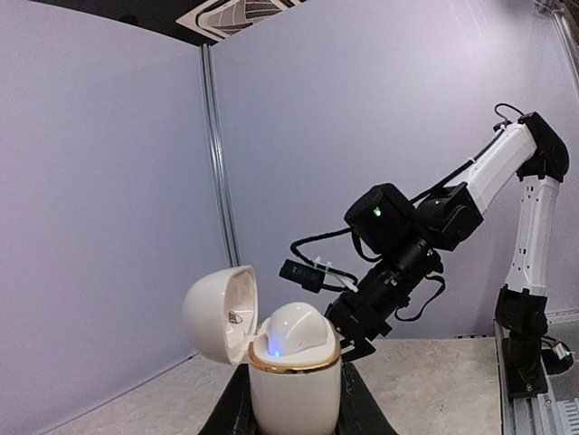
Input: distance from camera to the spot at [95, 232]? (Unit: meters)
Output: ~0.62 m
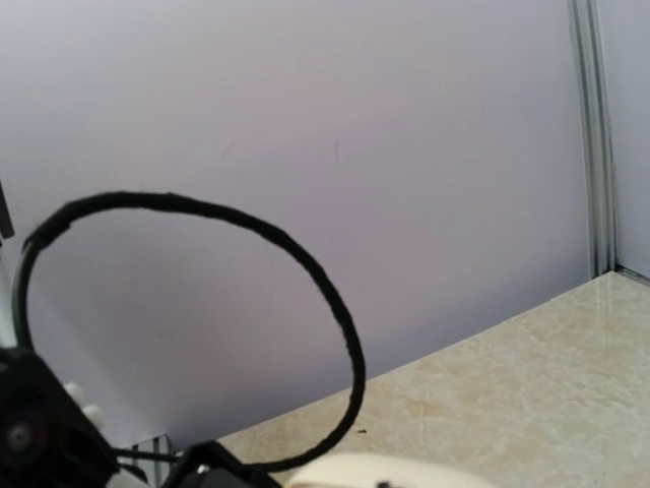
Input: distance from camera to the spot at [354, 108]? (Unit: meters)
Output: ~0.62 m
